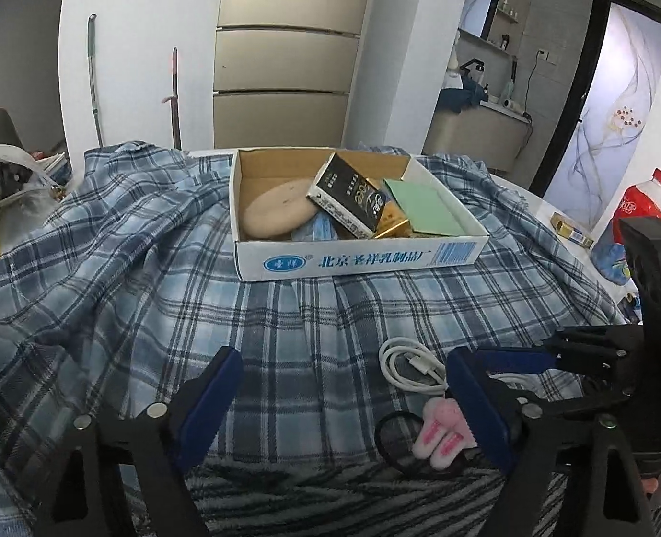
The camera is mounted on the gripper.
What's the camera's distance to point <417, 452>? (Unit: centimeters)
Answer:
12.8 centimeters
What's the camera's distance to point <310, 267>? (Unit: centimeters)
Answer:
22.7 centimeters
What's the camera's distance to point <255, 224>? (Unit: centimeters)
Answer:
23.8 centimeters
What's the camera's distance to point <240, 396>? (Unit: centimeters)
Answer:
16.0 centimeters
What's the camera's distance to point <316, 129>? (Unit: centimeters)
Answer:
107.3 centimeters
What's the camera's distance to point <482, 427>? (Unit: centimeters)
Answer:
7.0 centimeters
